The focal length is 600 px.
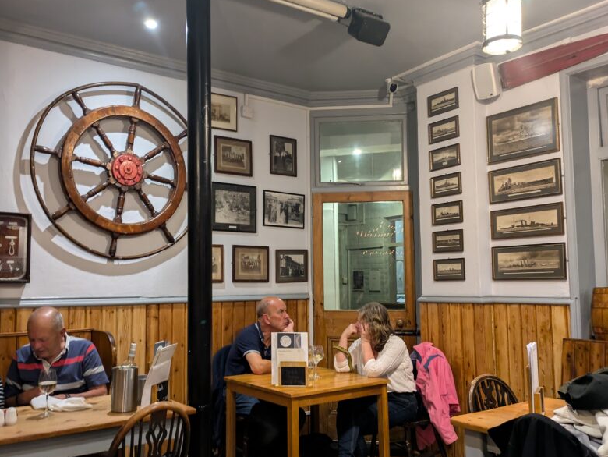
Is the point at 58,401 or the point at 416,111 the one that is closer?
the point at 58,401

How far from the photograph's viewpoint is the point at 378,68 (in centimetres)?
478

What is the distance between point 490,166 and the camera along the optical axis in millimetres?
4372

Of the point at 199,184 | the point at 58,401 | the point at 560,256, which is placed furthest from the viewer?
the point at 560,256

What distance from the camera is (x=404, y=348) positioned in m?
3.90

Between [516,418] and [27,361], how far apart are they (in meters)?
2.35

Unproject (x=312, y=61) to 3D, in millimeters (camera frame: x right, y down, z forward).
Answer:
(62, -1276, 4618)

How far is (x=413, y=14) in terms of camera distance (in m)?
3.91

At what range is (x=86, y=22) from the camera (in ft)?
12.7

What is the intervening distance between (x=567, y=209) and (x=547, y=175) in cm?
27

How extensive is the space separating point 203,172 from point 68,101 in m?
1.36

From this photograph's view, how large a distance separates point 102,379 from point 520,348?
8.86 feet

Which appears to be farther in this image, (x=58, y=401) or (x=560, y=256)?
(x=560, y=256)

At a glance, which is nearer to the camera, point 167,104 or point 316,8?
point 316,8

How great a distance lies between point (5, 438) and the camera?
2.20 m

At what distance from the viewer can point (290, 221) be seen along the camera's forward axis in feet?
17.0

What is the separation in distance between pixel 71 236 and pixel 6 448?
76.8 inches

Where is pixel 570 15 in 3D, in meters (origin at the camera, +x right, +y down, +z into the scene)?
(1.72, -1.38, 3.94)

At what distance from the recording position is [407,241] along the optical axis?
5116 millimetres

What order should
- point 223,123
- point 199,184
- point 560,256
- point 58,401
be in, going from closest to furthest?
point 58,401 < point 199,184 < point 560,256 < point 223,123

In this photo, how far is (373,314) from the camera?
3969mm

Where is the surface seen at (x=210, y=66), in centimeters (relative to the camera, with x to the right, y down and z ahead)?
(-54, -94, 347)

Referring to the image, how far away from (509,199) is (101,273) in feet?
9.38
